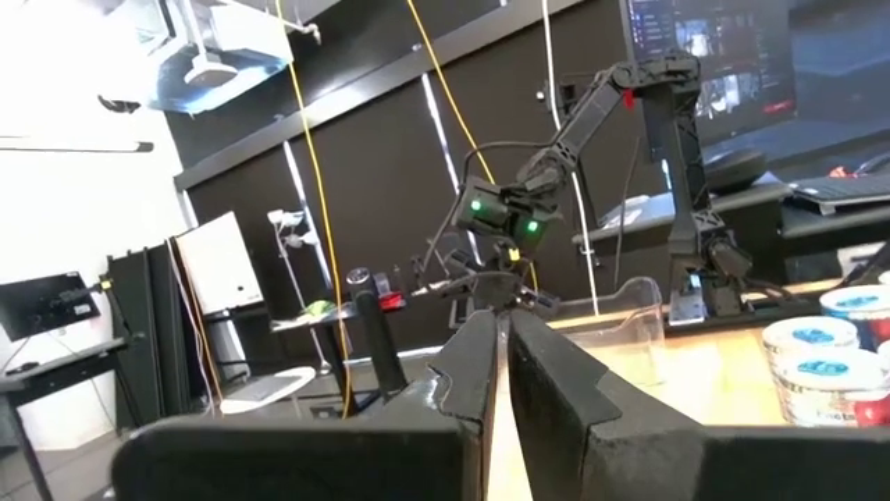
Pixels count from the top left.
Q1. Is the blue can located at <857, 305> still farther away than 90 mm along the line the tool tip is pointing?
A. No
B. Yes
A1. B

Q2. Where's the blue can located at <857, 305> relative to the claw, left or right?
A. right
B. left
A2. A

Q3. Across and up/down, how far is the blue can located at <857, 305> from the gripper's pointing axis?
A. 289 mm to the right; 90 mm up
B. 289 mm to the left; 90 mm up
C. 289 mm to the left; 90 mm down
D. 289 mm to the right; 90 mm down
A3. D

